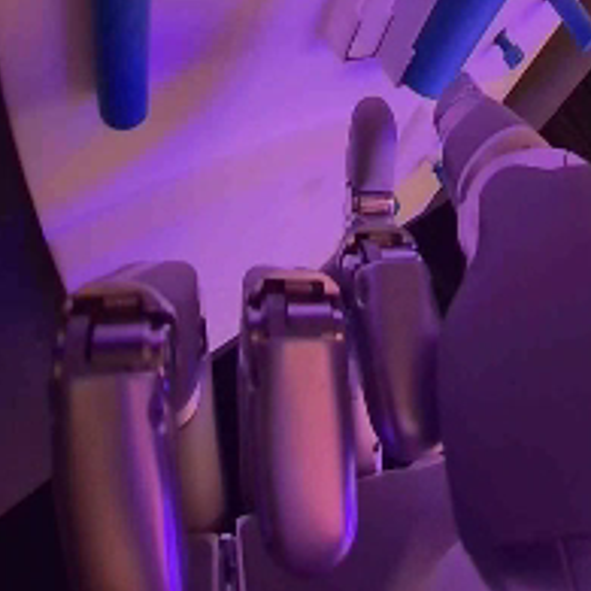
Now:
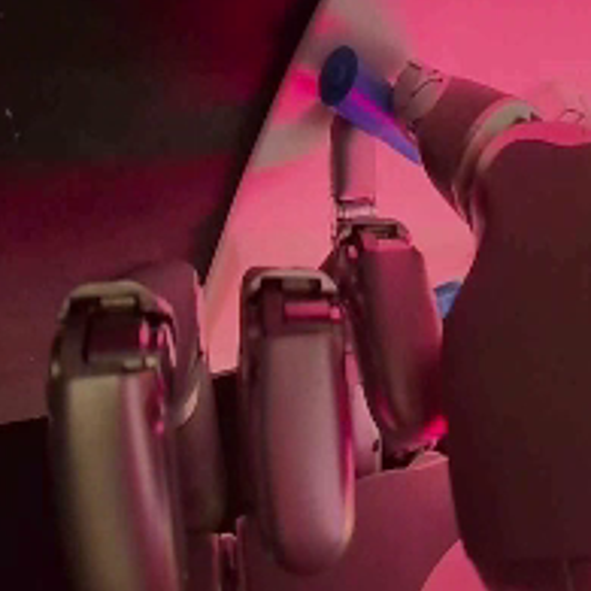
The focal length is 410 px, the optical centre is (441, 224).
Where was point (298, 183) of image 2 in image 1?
[91, 144]
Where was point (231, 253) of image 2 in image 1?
[69, 257]
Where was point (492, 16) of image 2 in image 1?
out of view
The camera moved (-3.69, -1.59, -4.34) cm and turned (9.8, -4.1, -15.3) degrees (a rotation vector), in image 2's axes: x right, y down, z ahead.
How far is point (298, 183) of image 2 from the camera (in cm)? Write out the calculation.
In image 1: (91, 144)
Lens distortion: too large to triangulate
Depth ≈ 15.0 cm
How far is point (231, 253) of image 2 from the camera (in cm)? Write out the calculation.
In image 1: (69, 257)
Lens distortion: too large to triangulate
Depth ≈ 16.7 cm
